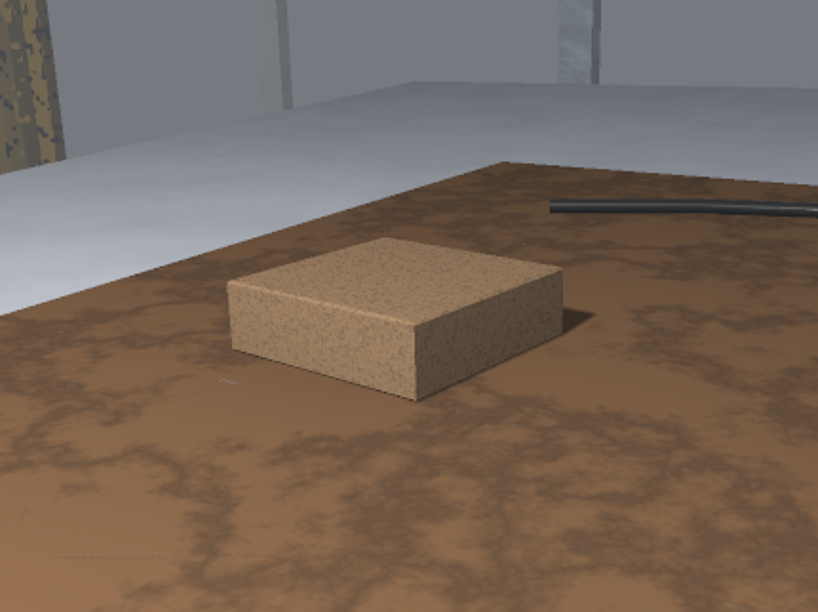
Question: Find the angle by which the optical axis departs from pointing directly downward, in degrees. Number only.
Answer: 73

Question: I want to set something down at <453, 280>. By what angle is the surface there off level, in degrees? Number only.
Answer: 0

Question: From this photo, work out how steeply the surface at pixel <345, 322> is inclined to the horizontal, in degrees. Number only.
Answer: 90

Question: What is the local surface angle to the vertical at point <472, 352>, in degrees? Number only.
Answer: 0

